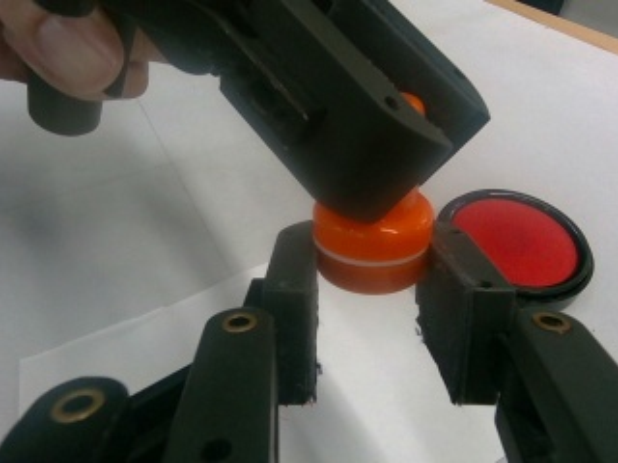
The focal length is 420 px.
Tell me how far it is between the paper near [153, 338] and the point at [387, 299]. Report lengths in inches. Use a full sentence.
The vector from the paper near [153, 338] to the point at [387, 299] has a length of 3.7 inches.

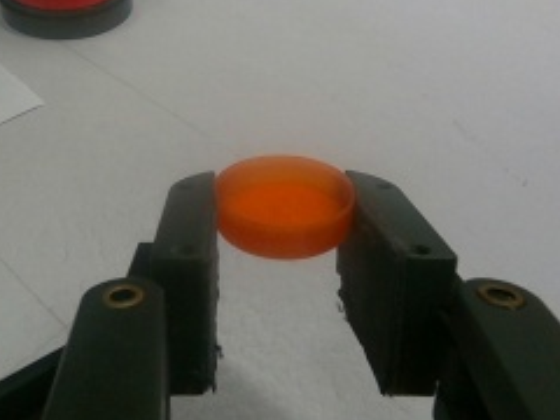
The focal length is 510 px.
Tell me how far it is between the point at [215, 418] and the point at [40, 341]. Report lengths in inches. Use a full sentence.
The vector from the point at [215, 418] to the point at [40, 341] has a length of 2.2 inches.

